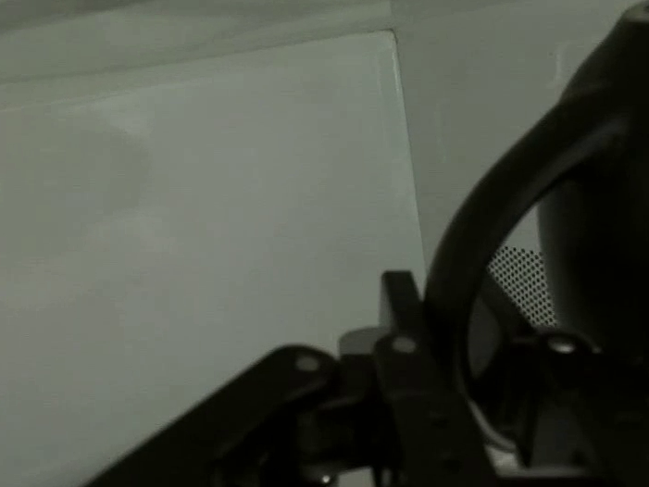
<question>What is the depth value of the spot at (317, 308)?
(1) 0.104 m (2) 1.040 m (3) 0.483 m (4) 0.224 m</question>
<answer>3</answer>
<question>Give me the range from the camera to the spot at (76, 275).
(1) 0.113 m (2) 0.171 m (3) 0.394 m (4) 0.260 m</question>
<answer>3</answer>
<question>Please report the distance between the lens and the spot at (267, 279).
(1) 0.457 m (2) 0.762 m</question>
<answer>1</answer>
